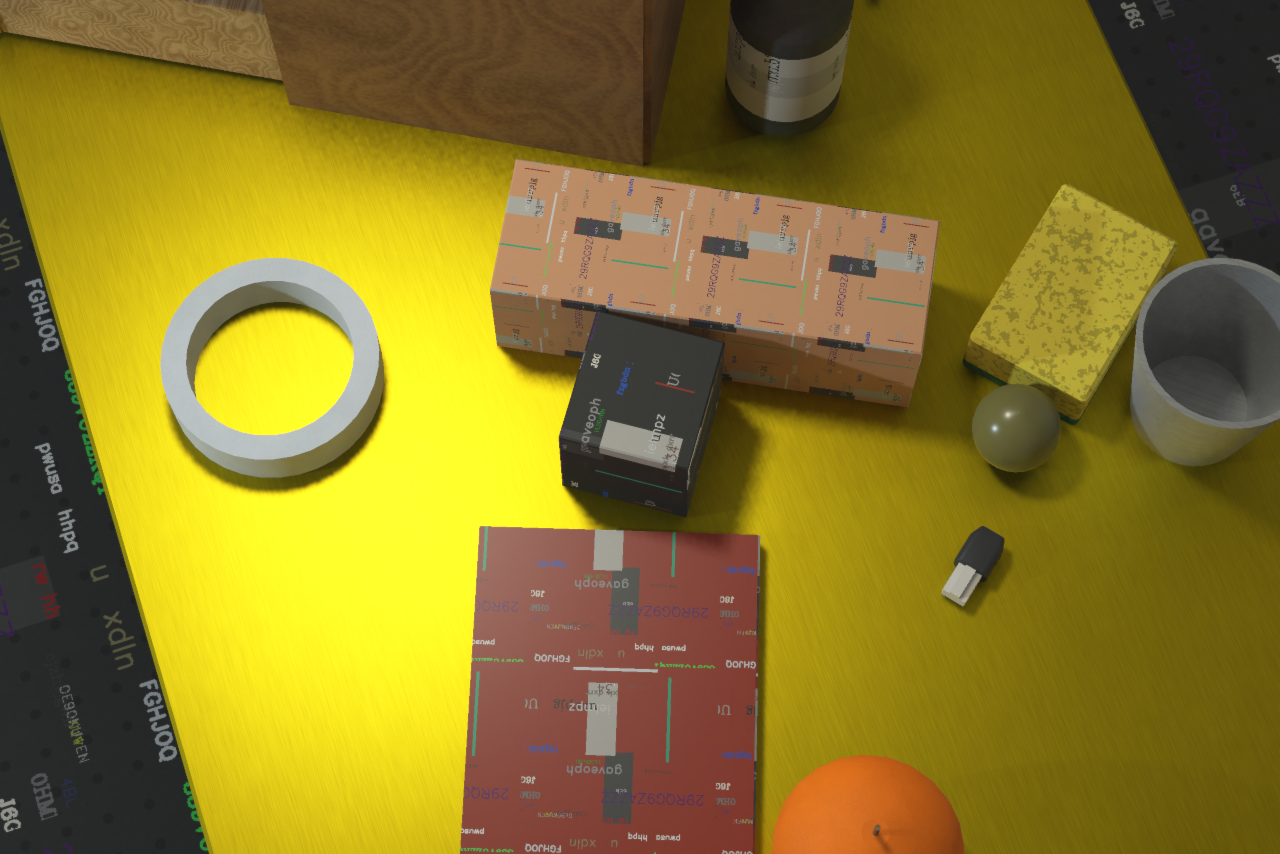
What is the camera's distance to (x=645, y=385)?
3.598 ft

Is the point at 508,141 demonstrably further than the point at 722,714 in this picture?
Yes

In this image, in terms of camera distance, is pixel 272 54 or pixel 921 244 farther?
pixel 272 54

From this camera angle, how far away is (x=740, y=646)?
1.109 metres

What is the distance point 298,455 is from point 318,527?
1.40 inches

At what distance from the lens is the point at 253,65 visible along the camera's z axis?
1.208m

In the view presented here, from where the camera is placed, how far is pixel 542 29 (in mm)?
1102

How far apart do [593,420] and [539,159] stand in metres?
0.173

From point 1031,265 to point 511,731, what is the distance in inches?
12.48

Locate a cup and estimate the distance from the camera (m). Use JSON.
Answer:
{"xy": [1207, 360], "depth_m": 1.166}

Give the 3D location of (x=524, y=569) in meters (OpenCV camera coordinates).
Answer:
(-0.051, 0.063, 1.121)

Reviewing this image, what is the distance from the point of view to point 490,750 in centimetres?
109.2

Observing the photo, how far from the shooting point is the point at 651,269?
111.6 cm

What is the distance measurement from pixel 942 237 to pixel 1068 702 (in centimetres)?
23.1

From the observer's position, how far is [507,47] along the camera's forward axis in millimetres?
1123

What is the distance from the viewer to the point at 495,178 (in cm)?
120.4

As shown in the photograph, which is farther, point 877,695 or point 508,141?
point 508,141

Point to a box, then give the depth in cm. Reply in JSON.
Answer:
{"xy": [641, 413], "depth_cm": 109.2}

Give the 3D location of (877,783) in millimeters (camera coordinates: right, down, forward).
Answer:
(97, 145, 1029)
